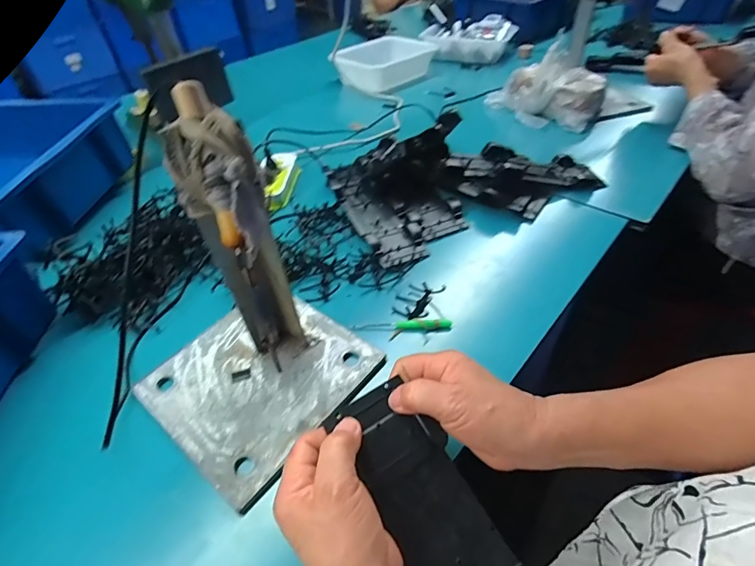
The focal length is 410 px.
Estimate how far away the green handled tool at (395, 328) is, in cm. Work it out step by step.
Edges: (356, 331), (451, 321)
Actual span across the line of sight ≈ 11.0 cm
Span in the image = sqrt((451 - 356)^2 + (331 - 321)^2) = 96 px
Depth = focal length * actual span / span in the image = 410 * 11.0 / 96 = 47.0 cm
